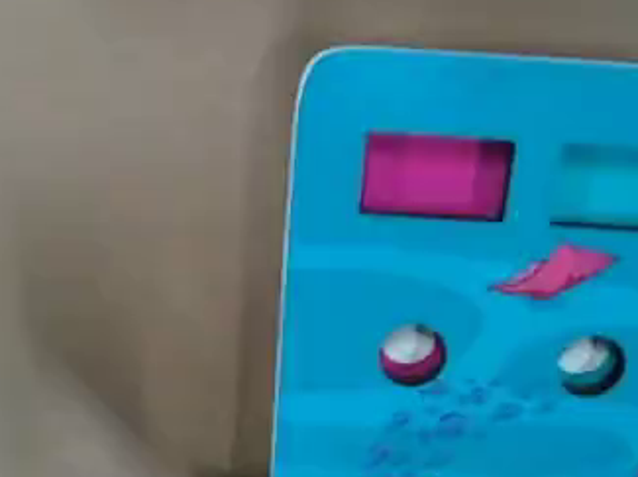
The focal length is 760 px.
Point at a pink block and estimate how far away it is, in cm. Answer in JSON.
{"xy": [426, 175], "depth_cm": 12.5}
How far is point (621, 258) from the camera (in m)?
0.127
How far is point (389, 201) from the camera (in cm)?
12.6
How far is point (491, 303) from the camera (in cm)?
12.9
